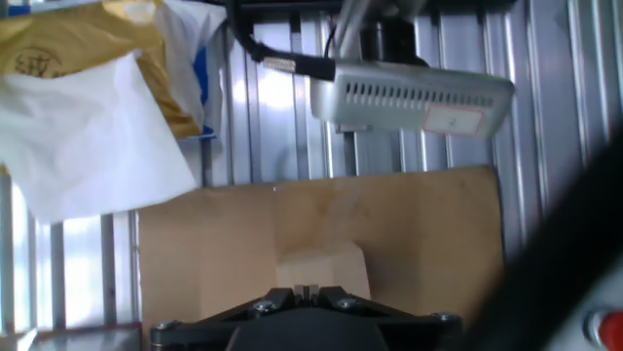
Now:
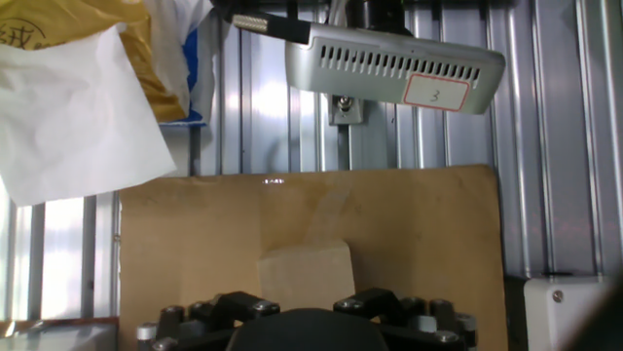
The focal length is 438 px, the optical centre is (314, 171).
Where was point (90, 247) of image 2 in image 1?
[109, 259]
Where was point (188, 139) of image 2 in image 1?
[199, 151]
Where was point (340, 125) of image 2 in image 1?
[346, 132]
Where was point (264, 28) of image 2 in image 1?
[292, 69]
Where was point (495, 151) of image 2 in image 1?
[495, 151]
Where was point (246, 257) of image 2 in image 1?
[261, 263]
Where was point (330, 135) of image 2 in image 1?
[336, 141]
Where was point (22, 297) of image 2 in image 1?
[47, 307]
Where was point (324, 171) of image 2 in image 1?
[332, 177]
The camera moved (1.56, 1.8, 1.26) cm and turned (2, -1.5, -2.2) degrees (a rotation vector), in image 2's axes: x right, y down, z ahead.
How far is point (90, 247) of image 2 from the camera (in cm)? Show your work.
In image 1: (109, 259)
Lens distortion: small
Corrected for the turn = (109, 259) rotated by (-2, 1.5, 2.2) degrees = (118, 266)
Parallax in x = 118 - 90 = 28 px
Pixels from centre = 118 - 314 = -196 px
Depth = (focal length * move right - pixels from centre * move ahead) / parallax = (438 * 1.56 - (-196) * 1.26) / 28 = (683.28 - (-246.96)) / 28 = 930.24 / 28 = 33.2 cm
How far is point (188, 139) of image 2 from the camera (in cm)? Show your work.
In image 1: (199, 151)
Lens distortion: small
Corrected for the turn = (199, 151) rotated by (-2, 1.5, 2.2) degrees = (212, 162)
Parallax in x = 212 - 188 = 24 px
Pixels from centre = 212 - 314 = -102 px
Depth = (focal length * move right - pixels from centre * move ahead) / parallax = (438 * 1.56 - (-102) * 1.26) / 24 = (683.28 - (-128.52)) / 24 = 811.8 / 24 = 33.8 cm
